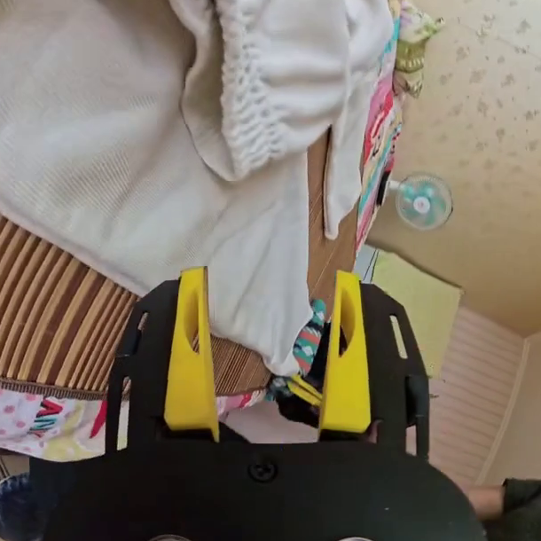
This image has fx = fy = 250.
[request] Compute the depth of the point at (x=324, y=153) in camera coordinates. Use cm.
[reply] 46.3 cm
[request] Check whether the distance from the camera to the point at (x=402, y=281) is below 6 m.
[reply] yes
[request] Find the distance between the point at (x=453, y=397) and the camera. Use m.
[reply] 2.034 m
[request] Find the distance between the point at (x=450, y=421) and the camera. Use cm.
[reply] 195.3 cm
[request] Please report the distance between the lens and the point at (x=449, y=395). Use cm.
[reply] 205.1 cm
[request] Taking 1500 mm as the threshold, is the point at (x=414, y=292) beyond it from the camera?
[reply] yes
